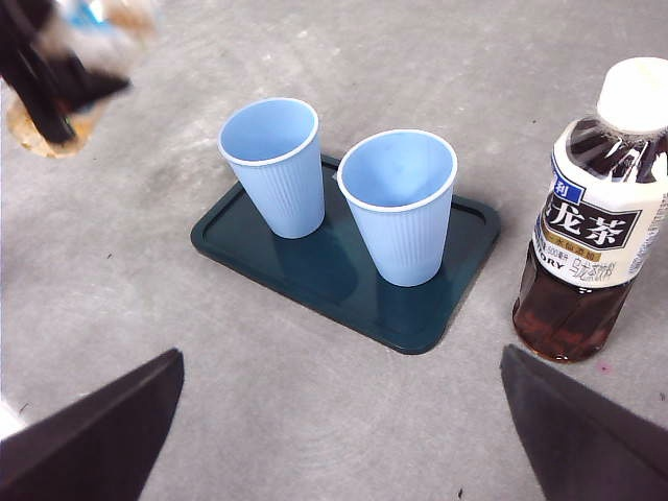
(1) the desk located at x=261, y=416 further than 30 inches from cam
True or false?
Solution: false
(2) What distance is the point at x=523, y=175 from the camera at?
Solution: 17.9 inches
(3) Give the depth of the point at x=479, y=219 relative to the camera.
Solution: 16.9 inches
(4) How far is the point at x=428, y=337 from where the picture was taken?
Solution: 14.2 inches
